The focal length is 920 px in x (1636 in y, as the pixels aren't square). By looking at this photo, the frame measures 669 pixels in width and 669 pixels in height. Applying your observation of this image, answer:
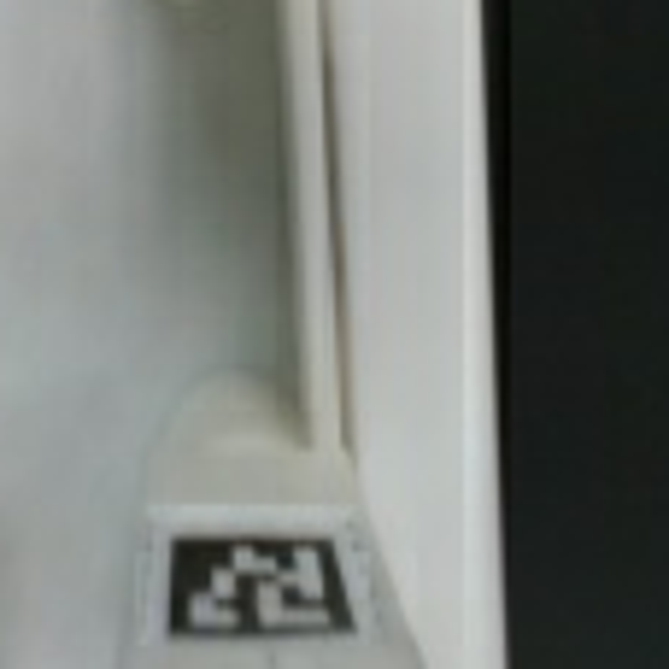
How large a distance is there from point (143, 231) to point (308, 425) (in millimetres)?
37

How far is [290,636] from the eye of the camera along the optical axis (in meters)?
0.099

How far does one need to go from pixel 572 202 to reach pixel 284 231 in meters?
0.050

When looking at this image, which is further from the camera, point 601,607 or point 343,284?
point 601,607

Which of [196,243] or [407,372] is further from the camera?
[196,243]

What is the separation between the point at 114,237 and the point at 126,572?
0.113ft

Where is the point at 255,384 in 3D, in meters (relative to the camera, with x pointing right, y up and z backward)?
(-0.014, -0.005, -0.162)

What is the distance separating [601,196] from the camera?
6.65 inches

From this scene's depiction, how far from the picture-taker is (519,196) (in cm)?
16.7

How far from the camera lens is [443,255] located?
13.8 centimetres

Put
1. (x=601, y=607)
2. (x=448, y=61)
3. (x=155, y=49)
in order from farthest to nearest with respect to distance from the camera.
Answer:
(x=601, y=607)
(x=155, y=49)
(x=448, y=61)

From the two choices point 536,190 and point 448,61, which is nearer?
point 448,61

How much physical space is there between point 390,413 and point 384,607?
1.45 inches

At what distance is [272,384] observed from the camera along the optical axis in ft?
0.535

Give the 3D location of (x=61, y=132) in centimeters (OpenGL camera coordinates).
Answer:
(-4.6, 1.9, -15.4)

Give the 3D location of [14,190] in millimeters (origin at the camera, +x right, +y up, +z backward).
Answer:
(-55, 14, -154)

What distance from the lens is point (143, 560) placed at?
0.111m

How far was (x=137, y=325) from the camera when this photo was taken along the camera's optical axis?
160 millimetres

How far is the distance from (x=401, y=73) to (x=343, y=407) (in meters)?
0.029

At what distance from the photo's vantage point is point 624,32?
0.166 meters

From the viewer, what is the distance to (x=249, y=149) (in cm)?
15.9

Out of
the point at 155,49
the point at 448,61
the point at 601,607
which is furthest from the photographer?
the point at 601,607
